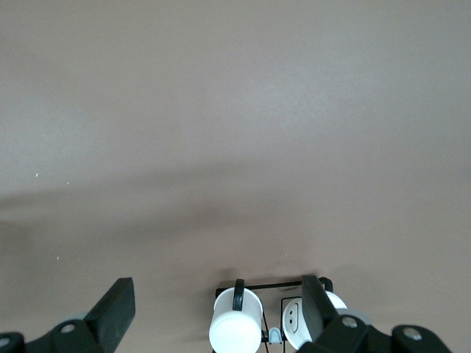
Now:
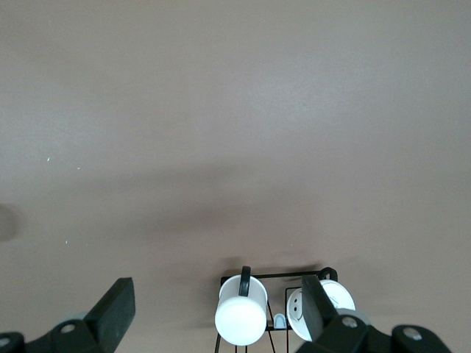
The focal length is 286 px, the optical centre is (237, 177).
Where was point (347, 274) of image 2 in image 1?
[343, 283]
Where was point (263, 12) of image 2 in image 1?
[250, 21]
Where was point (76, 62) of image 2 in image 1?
[62, 76]
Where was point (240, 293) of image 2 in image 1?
[234, 308]
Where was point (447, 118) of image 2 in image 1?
[438, 123]
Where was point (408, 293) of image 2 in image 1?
[405, 300]
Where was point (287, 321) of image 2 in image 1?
[283, 333]
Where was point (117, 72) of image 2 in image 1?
[104, 85]
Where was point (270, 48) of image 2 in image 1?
[258, 57]
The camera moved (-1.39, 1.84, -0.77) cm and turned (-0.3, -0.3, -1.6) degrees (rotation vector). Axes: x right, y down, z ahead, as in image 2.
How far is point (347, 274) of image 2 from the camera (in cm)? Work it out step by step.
Same point in image 1: (343, 283)
Lens distortion: small
Without the rotation = (343, 283) rotated by (0.3, 0.3, 1.6) degrees = (342, 284)
Disparity in y = 284 − 274 = 10 px
Pixels from centre = 284 − 177 = 107 px
Depth = (focal length × move down − pixels from centre × move ahead) ÷ disparity = (286 × 1.84 − 107 × (-0.77)) ÷ 10 = (526.24 − (-82.39)) ÷ 10 = 608.63 ÷ 10 = 60.9 cm
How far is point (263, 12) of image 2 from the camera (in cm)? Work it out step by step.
Same point in image 1: (250, 21)
Lens distortion: small
Without the rotation = (250, 21) rotated by (0.3, 0.3, 1.6) degrees = (256, 19)
Disparity in x = 256 − 263 = -7 px, too small to triangulate
Depth by eye ≈ 52.7 cm
